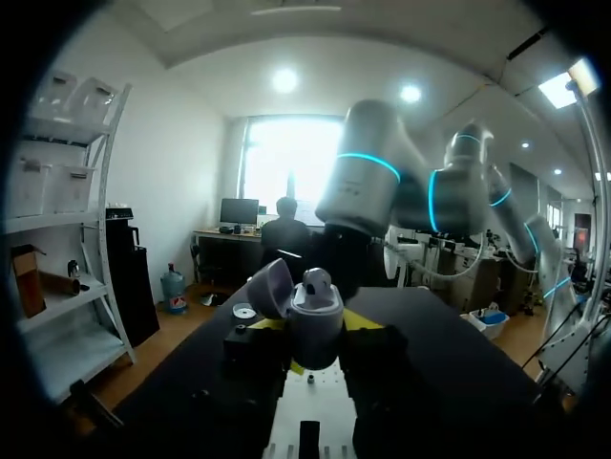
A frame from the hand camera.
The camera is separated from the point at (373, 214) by 211 millimeters.
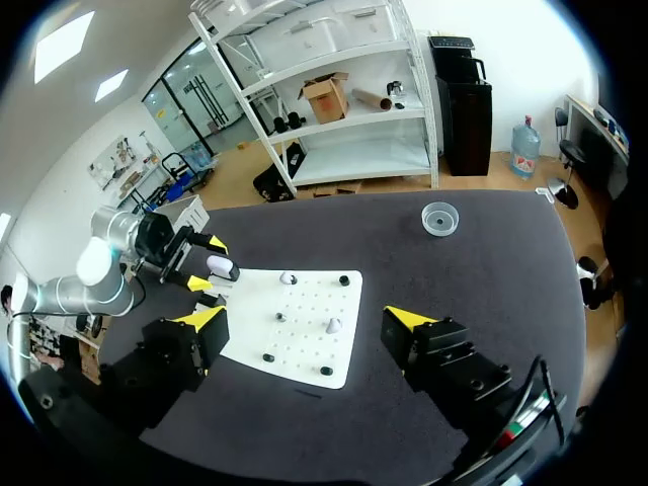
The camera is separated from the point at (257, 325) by 290 millimeters.
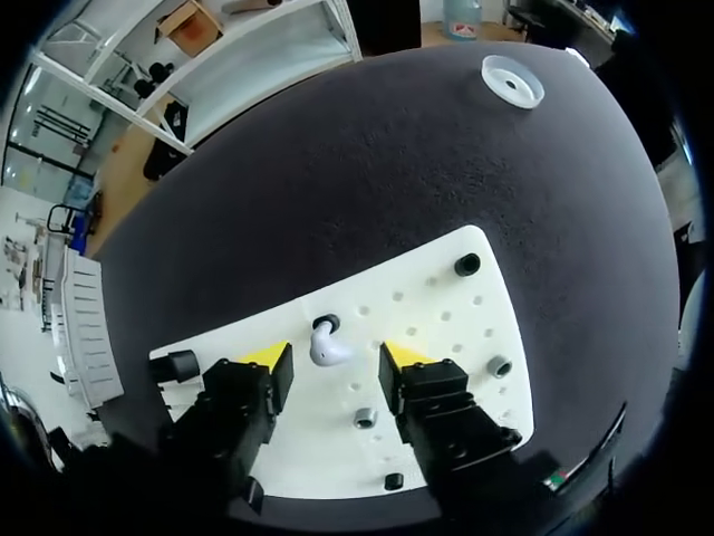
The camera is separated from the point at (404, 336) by 120 millimeters.
